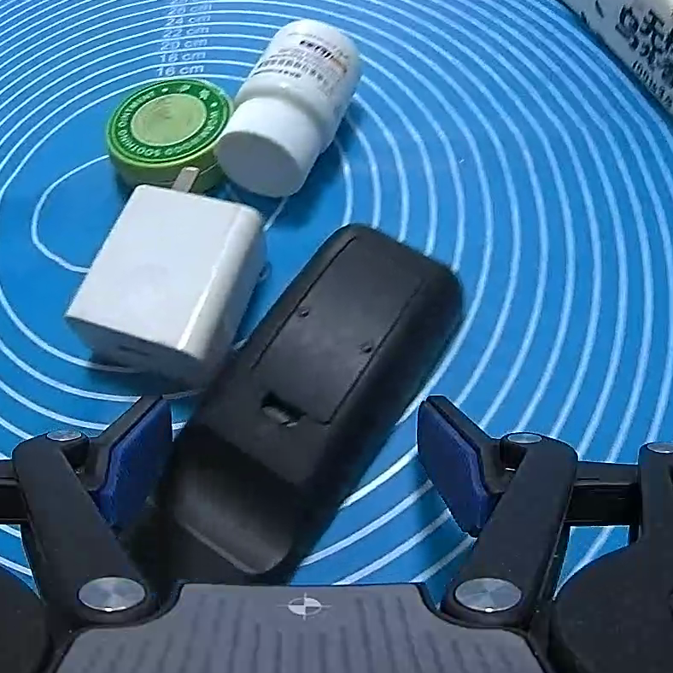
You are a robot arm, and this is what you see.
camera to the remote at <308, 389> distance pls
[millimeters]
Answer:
Somewhere near 163 mm.
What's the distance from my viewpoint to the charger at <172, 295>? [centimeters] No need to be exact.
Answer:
I'd say 17 cm.
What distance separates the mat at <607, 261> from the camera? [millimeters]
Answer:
I'd say 202 mm.
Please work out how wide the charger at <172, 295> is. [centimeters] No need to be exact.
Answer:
It measures about 5 cm.
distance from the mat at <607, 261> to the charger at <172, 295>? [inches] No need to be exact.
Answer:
I get 6 in.
